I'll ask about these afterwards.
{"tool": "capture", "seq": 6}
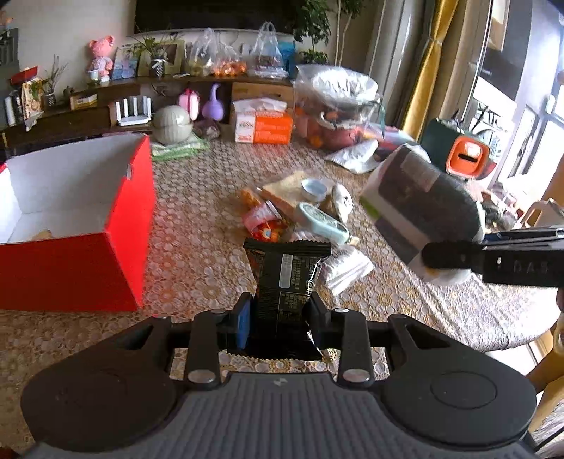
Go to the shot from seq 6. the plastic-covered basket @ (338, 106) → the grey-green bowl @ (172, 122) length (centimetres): 36.9
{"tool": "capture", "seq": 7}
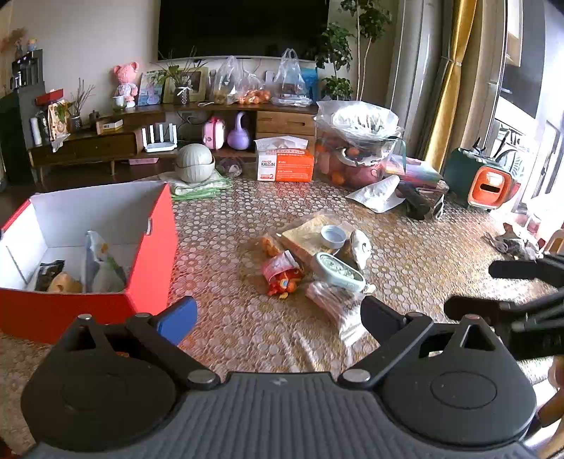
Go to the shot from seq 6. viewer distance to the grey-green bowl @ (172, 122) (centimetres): 47.9
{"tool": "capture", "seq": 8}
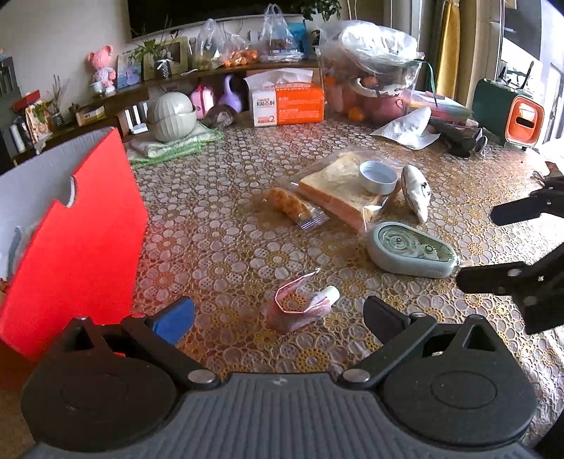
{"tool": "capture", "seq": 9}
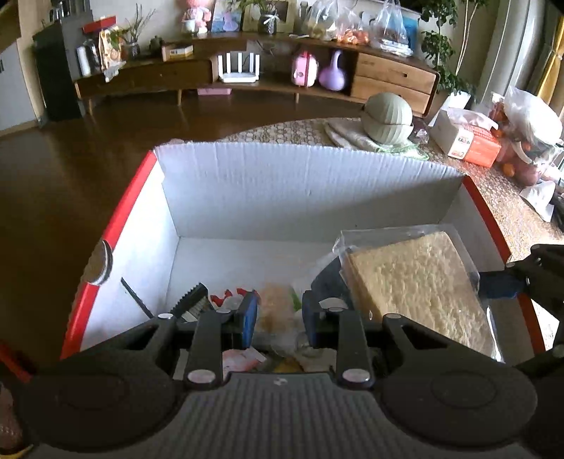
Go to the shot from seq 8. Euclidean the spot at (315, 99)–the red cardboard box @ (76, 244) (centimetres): 43.2
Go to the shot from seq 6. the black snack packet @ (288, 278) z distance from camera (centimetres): 14.0
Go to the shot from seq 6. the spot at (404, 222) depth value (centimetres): 19.3
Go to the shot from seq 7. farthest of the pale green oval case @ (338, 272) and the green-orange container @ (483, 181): green-orange container
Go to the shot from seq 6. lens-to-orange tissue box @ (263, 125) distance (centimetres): 56.1
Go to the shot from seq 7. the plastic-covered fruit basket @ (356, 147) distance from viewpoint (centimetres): 59.2
